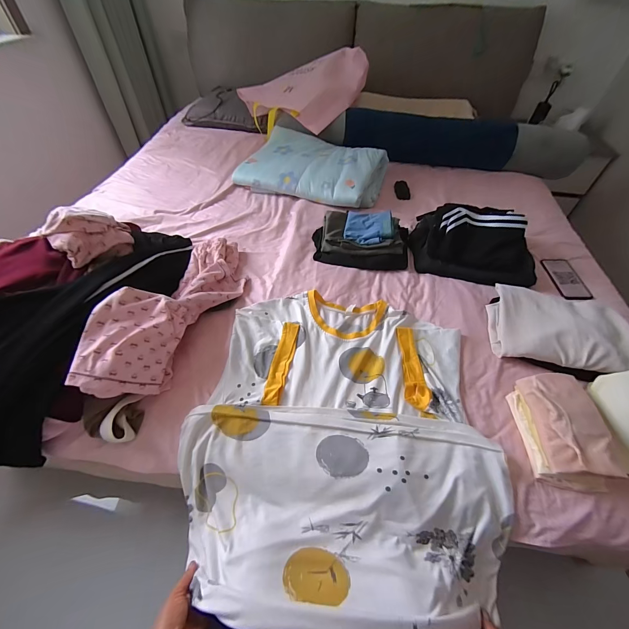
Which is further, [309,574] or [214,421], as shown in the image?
[214,421]

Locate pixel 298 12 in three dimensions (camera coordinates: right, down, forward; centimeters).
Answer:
(-8.1, -152.8, 152.7)

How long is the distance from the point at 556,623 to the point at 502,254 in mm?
1035

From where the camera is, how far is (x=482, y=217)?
2.840 feet

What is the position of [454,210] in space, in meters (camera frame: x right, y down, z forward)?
(0.413, -0.308, 0.891)

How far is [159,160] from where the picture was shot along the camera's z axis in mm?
1288

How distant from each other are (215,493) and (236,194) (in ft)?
3.263

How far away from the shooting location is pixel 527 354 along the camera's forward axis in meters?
0.665

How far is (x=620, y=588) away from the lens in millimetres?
742

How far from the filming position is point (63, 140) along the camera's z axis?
144.7 centimetres

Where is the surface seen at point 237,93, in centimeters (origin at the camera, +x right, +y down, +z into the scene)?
(-36.3, -103.5, 141.4)

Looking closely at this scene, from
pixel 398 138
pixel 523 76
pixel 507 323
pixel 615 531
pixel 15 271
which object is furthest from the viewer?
pixel 523 76

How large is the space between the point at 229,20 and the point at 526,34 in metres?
1.430

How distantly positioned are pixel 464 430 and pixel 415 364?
0.534ft

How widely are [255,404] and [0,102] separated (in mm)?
1656

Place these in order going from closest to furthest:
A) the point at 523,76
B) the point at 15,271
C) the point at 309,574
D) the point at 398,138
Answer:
the point at 309,574 → the point at 15,271 → the point at 398,138 → the point at 523,76

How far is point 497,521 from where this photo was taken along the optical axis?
51.5 cm

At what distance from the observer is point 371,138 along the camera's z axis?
4.251 ft

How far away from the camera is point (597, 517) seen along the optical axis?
0.509 meters

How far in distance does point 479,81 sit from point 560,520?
1.877m

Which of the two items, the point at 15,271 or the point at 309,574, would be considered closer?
the point at 309,574

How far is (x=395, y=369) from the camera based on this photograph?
2.184ft
